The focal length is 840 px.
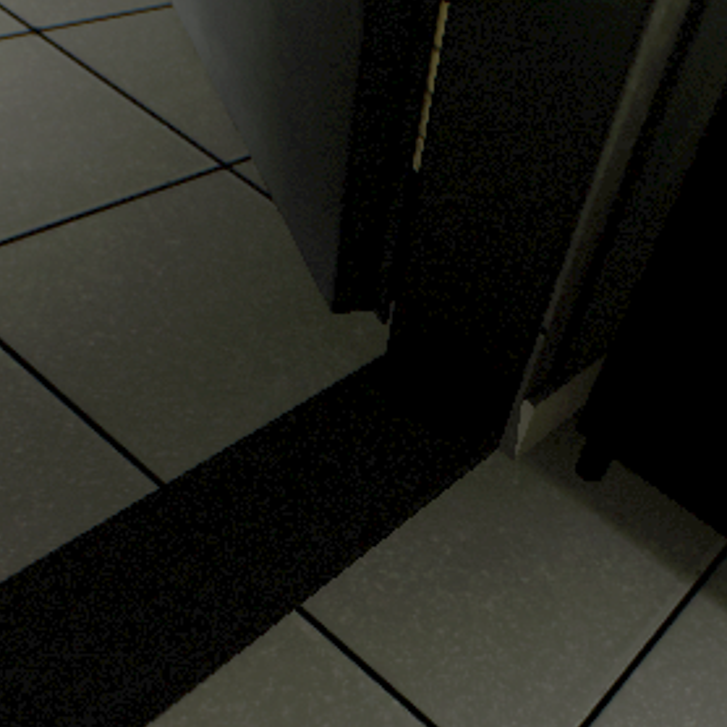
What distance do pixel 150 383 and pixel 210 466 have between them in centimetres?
18

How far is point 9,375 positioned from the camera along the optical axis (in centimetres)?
108

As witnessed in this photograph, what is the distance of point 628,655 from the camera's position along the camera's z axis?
2.86 feet

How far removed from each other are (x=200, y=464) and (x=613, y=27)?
60 centimetres

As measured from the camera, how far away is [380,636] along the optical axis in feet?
2.81

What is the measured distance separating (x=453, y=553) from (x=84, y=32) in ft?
4.23

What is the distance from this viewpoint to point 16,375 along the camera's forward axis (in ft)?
3.56

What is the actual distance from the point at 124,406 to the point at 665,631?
702 mm

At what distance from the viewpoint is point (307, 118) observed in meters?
1.18

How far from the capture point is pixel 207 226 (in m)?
1.37

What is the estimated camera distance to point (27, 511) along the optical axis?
3.06 ft

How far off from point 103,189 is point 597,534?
0.91m

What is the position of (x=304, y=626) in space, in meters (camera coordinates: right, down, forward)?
(-0.06, 0.28, 0.86)

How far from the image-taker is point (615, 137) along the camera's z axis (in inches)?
31.8

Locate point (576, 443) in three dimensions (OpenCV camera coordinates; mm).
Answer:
(294, 115, 1117)

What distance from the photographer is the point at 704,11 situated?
762mm

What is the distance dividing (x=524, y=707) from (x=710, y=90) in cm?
66

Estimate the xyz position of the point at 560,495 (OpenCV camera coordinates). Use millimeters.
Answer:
(256, 174, 1041)
